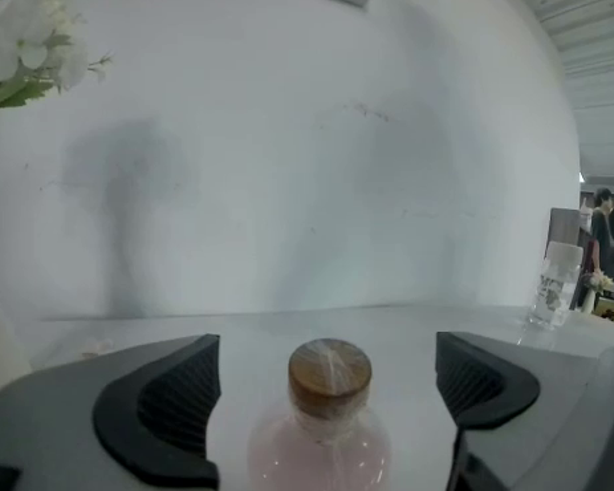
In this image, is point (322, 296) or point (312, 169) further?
point (322, 296)

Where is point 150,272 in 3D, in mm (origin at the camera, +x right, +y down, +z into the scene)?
(-226, 41, 255)

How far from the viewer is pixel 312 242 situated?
0.959ft

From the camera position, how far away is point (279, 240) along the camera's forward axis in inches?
11.12

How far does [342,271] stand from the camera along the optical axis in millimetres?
312

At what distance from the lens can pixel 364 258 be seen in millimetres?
315

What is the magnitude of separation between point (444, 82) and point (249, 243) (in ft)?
1.584

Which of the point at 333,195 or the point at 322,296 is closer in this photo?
the point at 333,195

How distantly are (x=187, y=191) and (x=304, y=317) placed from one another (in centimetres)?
24.4

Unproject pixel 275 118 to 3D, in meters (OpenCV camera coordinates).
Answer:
(-0.047, -0.172, 0.246)

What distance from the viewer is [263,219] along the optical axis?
272 mm

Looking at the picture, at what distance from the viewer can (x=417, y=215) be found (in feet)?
1.051

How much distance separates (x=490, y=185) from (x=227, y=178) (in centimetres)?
55.4

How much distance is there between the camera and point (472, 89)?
292 millimetres

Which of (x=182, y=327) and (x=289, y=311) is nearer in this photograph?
(x=182, y=327)

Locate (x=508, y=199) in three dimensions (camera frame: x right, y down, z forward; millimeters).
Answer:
(547, -122, 380)

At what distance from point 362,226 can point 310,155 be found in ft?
0.433

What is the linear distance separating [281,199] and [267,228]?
0.045m

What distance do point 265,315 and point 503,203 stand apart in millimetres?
620

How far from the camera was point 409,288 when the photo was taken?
13.71 inches

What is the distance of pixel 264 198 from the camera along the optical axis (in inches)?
10.51
